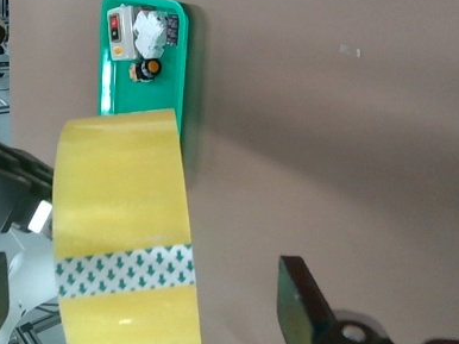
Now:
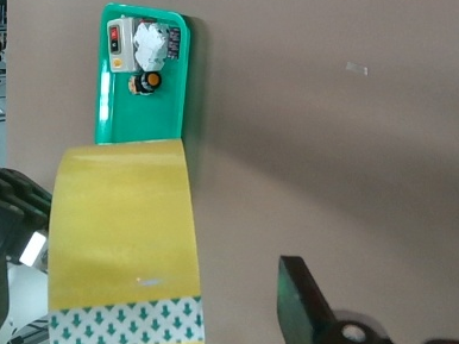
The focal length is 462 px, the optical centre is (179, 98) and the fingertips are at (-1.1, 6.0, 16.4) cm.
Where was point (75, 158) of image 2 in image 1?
[75, 128]
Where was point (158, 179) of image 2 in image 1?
[153, 143]
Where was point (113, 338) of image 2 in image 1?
[113, 283]
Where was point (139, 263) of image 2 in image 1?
[135, 216]
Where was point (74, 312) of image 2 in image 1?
[77, 260]
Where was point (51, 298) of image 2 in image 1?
[56, 249]
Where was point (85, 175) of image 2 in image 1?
[84, 142]
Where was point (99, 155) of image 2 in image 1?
[97, 124]
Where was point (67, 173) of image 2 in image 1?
[68, 140]
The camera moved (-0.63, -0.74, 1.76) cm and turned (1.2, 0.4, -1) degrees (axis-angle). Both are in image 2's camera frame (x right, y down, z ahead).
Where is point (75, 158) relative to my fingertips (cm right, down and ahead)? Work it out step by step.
Match in image 1: (75, 128)
Lens distortion: small
Corrected for the turn = (75, 128) rotated by (-1.2, -0.4, 1) degrees = (71, 136)
Shift in y = 136 - 158 = -22 px
Pixels from centre = 136 - 98 = 38 px
Depth = (focal length · move down - pixels from centre · move ahead) / shift = (462 · (-0.74) - 38 · 1.76) / (-22) = (-341.88 - 66.88) / (-22) = -408.76 / (-22) = 18.6 cm
Right of the camera = (x - centre x) · depth / focal length = (75 - 179) · 18.6 / 462 = -4.2 cm
Down from the camera = (y - centre y) · depth / focal length = (158 - 98) · 18.6 / 462 = 2.4 cm
From the fingertips = (right, down, depth) - fingertips = (-4.2, 2.4, 18.6) - (-1.1, 6.0, 16.4) = (-3.1, -3.6, 2.2) cm
If I closed now, would that point be between the fingertips? no
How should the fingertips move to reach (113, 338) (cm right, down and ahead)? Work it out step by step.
Match in image 1: (113, 283)
Lens distortion: small
Corrected for the turn = (113, 283) rotated by (-1.2, -0.4, 1) degrees = (106, 293)
Shift in y = 293 - 338 = -45 px
Pixels from centre = 293 - 98 = 195 px
Depth = (focal length · move down - pixels from centre · move ahead) / shift = (462 · (-0.74) - 195 · 1.76) / (-45) = (-341.88 - 343.2) / (-45) = -685.08 / (-45) = 15.2 cm
Right of the camera = (x - centre x) · depth / focal length = (113 - 179) · 15.2 / 462 = -2.2 cm
Down from the camera = (y - centre y) · depth / focal length = (338 - 98) · 15.2 / 462 = 7.9 cm
From the fingertips = (right, down, depth) - fingertips = (-2.2, 7.9, 15.2) - (-1.1, 6.0, 16.4) = (-1.1, 1.9, -1.2) cm
If I closed now, would that point be between the fingertips? no
